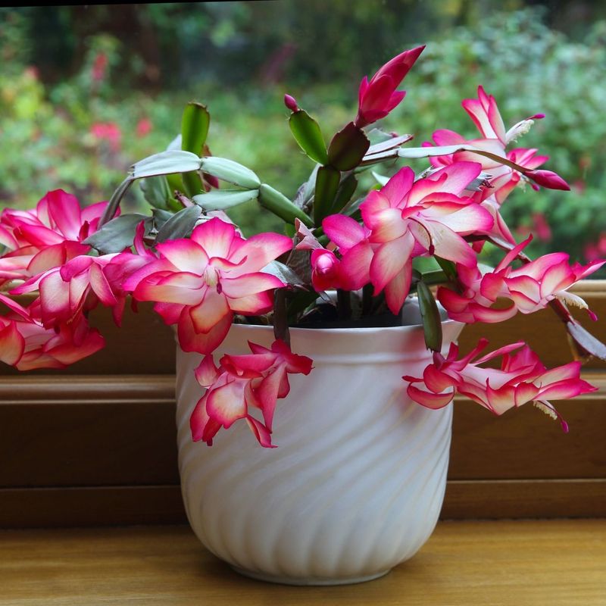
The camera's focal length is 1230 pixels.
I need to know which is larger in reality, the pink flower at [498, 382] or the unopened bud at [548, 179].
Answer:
pink flower
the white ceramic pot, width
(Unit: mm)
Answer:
152
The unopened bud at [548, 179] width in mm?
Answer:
9
